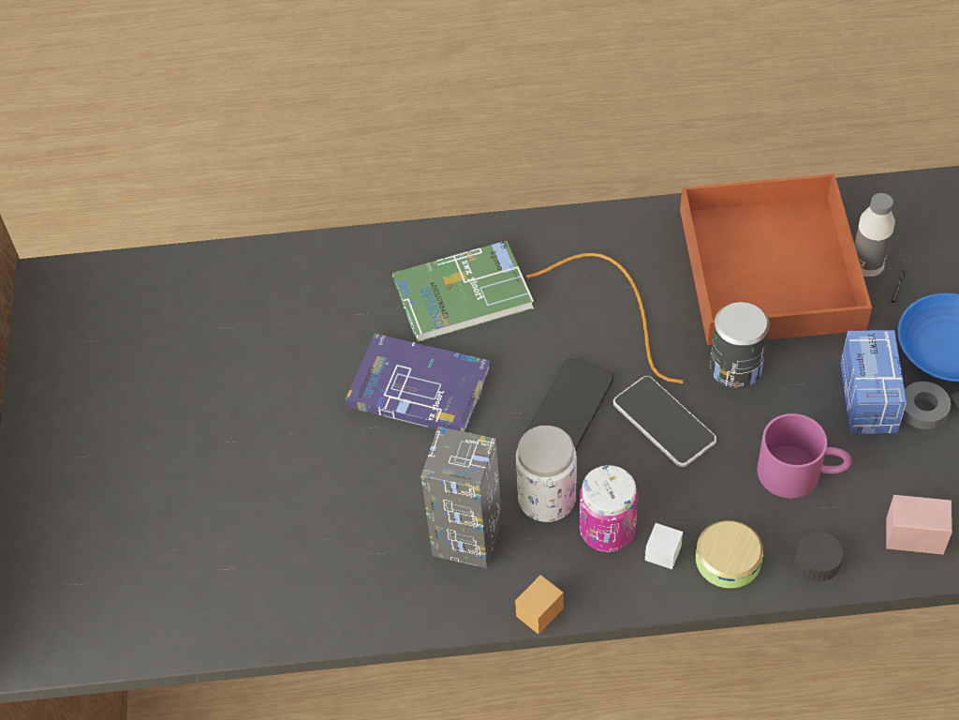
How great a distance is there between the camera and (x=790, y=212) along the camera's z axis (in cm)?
244.9

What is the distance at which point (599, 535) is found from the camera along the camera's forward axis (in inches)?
82.36

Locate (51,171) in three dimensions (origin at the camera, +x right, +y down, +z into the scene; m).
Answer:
(-0.978, -0.431, 3.691)

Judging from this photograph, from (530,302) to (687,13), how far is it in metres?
1.762

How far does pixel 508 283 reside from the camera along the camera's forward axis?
7.793ft

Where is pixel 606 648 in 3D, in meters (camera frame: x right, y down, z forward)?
(0.230, 0.523, 2.938)

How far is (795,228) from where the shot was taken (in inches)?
95.69

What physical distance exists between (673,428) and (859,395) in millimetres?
253

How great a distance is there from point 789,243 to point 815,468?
434mm

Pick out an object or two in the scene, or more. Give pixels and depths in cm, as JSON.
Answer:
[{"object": "bottle", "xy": [875, 234], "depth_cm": 229.8}]

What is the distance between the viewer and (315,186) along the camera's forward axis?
3.627 metres

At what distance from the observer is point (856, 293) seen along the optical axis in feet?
7.668

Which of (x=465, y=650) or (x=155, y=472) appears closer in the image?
(x=465, y=650)

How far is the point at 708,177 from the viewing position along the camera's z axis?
141.20 inches

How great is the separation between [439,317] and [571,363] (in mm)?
205

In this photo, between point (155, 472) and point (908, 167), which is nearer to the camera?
point (155, 472)

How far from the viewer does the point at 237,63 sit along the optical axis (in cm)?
386.7

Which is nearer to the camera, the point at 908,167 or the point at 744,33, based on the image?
the point at 908,167
